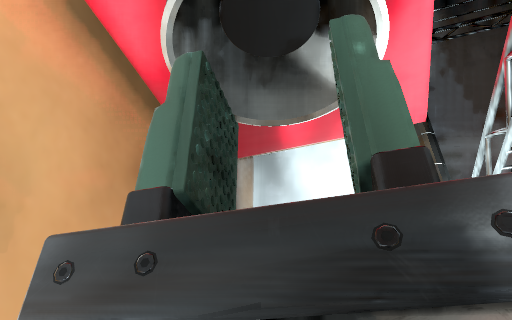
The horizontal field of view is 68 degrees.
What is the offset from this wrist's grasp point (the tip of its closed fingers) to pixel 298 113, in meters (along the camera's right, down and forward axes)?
(0.011, 0.007, 0.037)

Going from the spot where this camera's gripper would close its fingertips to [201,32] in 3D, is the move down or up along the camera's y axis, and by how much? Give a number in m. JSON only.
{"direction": "up", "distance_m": 0.031}

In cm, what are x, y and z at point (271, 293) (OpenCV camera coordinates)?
(0.2, 2.1, 6.1)

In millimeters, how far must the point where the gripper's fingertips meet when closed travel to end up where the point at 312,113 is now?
38

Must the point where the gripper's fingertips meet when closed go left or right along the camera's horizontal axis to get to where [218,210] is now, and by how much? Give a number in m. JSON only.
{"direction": "left", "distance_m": 0.018}

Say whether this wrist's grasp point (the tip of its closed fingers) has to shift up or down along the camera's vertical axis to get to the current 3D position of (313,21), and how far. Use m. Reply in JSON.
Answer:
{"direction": "up", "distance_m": 0.025}

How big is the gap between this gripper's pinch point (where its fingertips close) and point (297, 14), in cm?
3.0

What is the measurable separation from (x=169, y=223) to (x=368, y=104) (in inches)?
1.99

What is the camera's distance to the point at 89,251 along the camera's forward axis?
0.247 ft

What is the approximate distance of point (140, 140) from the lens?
27.8 centimetres

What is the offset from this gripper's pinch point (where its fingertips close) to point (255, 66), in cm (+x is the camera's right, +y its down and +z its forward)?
(-0.7, -1.8, 5.6)

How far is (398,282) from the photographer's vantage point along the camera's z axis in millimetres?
57

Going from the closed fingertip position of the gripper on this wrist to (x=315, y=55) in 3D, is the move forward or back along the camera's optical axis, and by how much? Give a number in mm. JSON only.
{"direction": "forward", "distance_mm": 50}

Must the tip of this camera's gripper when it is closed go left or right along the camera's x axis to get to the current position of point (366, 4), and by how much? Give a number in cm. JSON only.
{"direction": "right", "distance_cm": 3.4}

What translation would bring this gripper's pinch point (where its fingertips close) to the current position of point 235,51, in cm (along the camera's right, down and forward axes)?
(-1.7, -2.6, 5.7)

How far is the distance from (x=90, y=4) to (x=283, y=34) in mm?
141

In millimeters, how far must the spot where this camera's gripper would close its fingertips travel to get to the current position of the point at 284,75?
54

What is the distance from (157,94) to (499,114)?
0.52 metres

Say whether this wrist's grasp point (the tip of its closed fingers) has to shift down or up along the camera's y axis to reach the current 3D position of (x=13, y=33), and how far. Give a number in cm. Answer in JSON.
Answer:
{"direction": "up", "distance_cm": 3.5}

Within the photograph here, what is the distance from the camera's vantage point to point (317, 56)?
0.18 metres
